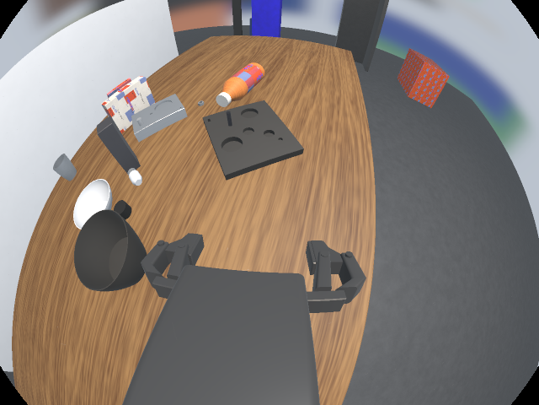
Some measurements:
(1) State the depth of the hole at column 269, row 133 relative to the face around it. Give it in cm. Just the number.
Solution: 0.8
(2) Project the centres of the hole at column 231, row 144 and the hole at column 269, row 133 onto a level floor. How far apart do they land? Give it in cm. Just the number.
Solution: 6.8
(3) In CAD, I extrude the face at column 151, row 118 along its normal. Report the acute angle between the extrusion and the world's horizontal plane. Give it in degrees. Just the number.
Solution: 89
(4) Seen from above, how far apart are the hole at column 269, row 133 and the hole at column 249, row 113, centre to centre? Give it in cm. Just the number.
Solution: 7.4
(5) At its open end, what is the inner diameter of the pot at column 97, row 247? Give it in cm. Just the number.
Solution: 10.2
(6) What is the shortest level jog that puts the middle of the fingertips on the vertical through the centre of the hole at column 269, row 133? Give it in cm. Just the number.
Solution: 22.9
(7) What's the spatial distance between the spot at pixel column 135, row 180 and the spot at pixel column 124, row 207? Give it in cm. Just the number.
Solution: 5.3
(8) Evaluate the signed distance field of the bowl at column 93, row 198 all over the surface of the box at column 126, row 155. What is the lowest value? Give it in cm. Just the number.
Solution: 3.9
